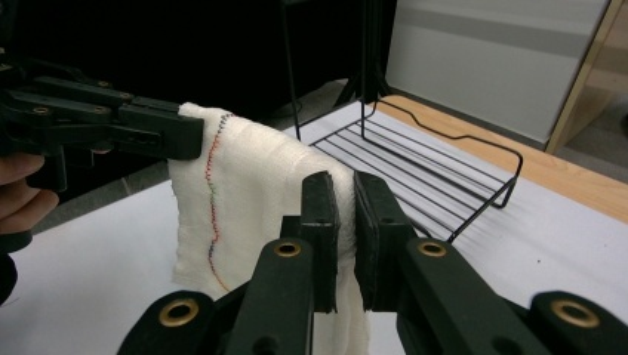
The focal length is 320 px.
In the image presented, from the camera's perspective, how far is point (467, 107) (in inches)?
58.71

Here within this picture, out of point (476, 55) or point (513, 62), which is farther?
point (476, 55)

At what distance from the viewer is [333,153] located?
0.431m

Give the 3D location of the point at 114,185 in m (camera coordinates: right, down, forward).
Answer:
(-0.921, 0.039, 1.485)

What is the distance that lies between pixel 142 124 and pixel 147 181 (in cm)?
150.5

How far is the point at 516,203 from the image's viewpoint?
0.331 metres

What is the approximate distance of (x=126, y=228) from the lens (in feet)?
1.155

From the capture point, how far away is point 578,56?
1.085 meters

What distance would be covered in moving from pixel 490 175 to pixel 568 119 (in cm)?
114.6

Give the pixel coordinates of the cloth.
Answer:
(336, 181)

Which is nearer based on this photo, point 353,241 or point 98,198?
point 353,241

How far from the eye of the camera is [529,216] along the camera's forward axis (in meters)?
0.315

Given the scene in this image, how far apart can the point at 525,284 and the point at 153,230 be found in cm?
35.8

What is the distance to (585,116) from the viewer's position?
4.466ft

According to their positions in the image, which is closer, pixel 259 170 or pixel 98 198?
pixel 259 170

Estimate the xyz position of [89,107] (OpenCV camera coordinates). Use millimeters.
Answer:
(-107, -34, 153)

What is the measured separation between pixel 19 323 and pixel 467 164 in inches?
18.49

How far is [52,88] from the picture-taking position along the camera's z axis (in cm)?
17.0
